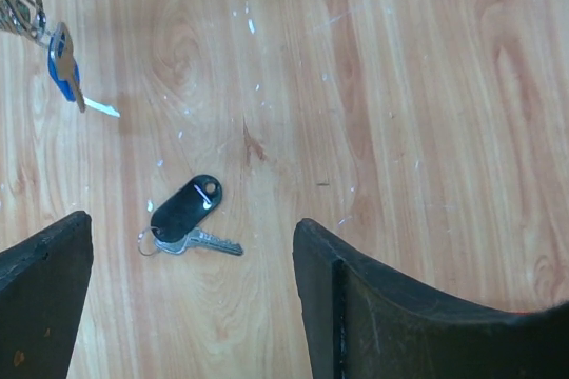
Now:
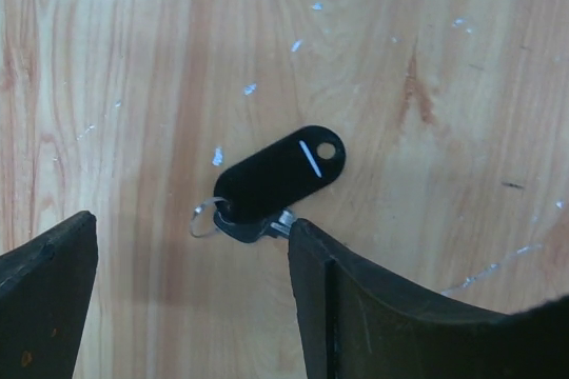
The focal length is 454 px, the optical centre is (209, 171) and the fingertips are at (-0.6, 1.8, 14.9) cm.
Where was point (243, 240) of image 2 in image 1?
[175, 252]
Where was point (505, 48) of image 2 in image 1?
[291, 112]
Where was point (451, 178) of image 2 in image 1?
[286, 188]
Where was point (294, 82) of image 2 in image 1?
[184, 154]
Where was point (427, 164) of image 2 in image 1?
[270, 183]
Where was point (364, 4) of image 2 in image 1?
[211, 105]
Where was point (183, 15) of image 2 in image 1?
[116, 131]
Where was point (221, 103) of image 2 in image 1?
[146, 174]
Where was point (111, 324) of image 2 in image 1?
[102, 332]
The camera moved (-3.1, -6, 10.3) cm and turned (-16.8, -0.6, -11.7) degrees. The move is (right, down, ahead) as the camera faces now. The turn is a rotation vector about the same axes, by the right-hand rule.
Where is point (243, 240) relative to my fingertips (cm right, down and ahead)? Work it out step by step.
In image 1: (175, 252)
Lens distortion: small
Without the rotation = (175, 252) rotated by (16.8, 0.6, 11.7) degrees = (178, 111)
Parallax in y = 111 - 240 = -129 px
Pixels from centre = 111 - 171 = -60 px
Depth = (focal length * move down - pixels from centre * move ahead) / parallax = (454 * (-6) - (-60) * 10.3) / (-129) = (-2724 - (-618)) / (-129) = -2106 / (-129) = 16.3 cm
Right of the camera = (x - centre x) * depth / focal length = (243 - 209) * 16.3 / 454 = 1.2 cm
Down from the camera = (y - centre y) * depth / focal length = (240 - 171) * 16.3 / 454 = 2.5 cm
From the fingertips = (right, down, depth) - fingertips = (1.2, 2.5, 16.3) - (-0.6, 1.8, 14.9) = (1.8, 0.7, 1.4) cm
Would the fingertips close on that exact spot? maybe
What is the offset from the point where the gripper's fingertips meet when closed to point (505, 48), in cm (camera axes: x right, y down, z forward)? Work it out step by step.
In image 1: (291, 112)
Lens distortion: small
Without the rotation = (291, 112) rotated by (16.8, 0.6, 11.7) degrees = (328, -12)
Parallax in x = 328 - 505 = -177 px
Pixels from centre = 328 - 209 = 119 px
Depth = (focal length * move right - pixels from centre * move ahead) / parallax = (454 * (-3.1) - 119 * 10.3) / (-177) = (-1407.4 - 1225.7) / (-177) = -2633.1 / (-177) = 14.9 cm
Right of the camera = (x - centre x) * depth / focal length = (505 - 209) * 14.9 / 454 = 9.7 cm
Down from the camera = (y - centre y) * depth / focal length = (48 - 171) * 14.9 / 454 = -4.0 cm
From the fingertips = (right, down, depth) - fingertips = (9.7, -4.0, 14.9) - (-0.6, 1.8, 14.9) = (10.3, -5.8, 0.0) cm
Would the fingertips close on that exact spot? no
